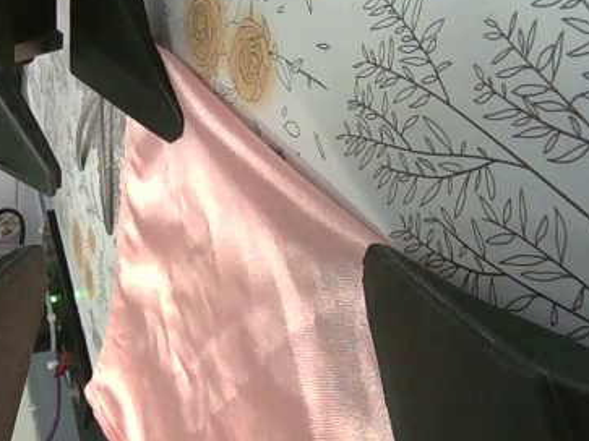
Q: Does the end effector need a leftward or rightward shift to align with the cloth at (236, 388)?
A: right
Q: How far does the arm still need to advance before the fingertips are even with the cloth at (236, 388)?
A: approx. 10mm
